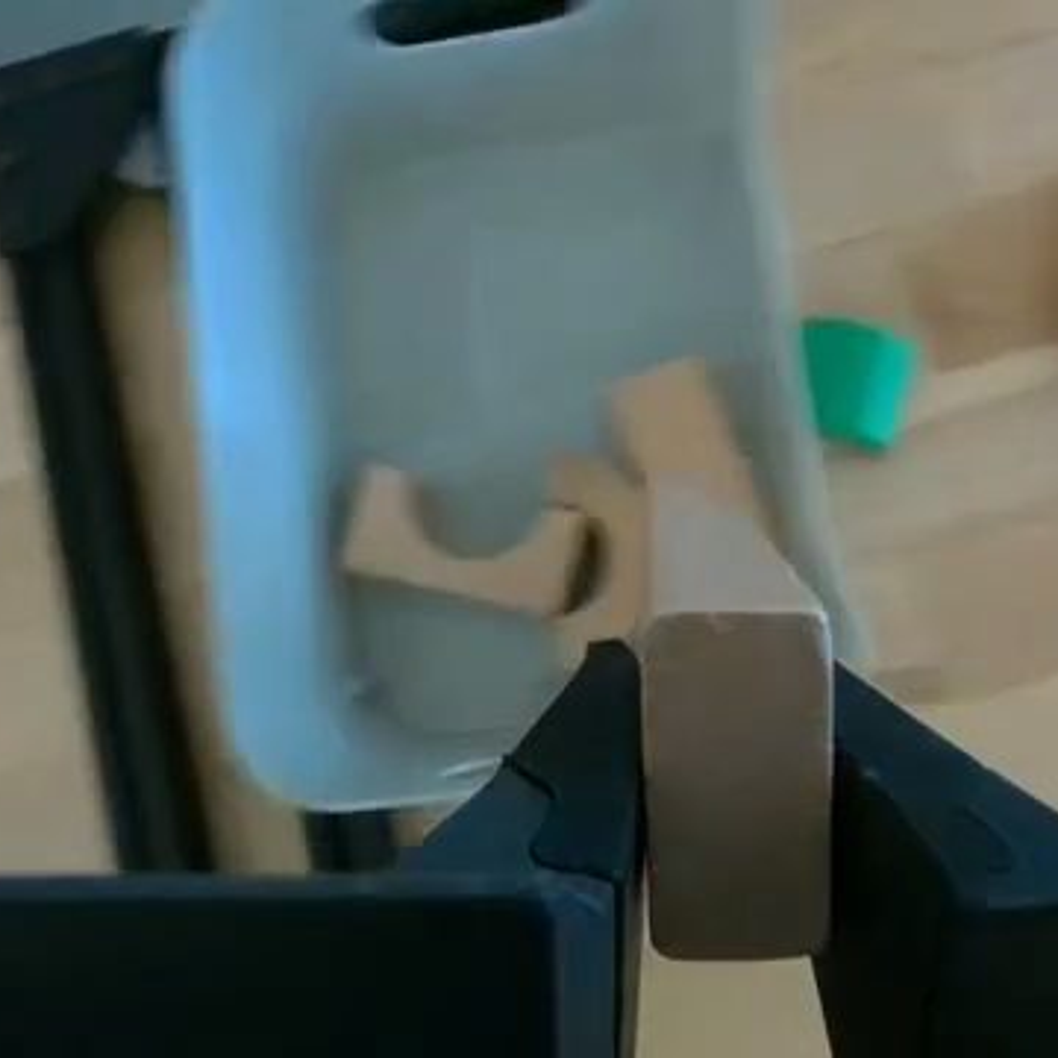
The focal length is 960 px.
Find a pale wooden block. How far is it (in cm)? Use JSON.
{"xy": [733, 736], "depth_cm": 7.7}
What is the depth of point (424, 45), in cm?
24.8
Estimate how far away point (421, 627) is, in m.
0.274
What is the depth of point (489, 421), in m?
0.282
